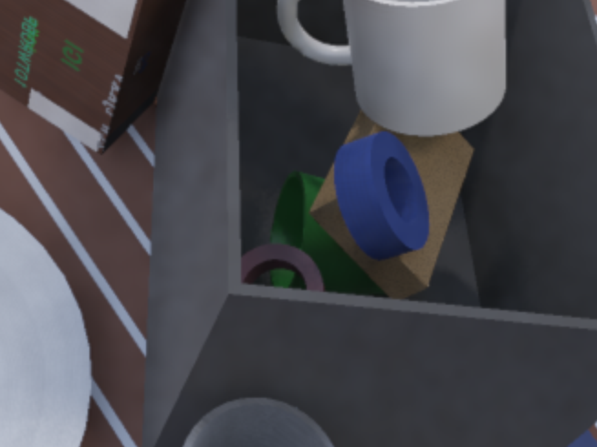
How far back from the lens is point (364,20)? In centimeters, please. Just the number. 49.4
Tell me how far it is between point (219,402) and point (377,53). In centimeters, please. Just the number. 17.7
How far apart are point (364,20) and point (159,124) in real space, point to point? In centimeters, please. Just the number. 17.2
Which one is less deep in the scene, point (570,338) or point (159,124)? point (570,338)
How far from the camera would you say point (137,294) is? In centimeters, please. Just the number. 57.0
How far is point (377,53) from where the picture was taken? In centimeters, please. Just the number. 50.3
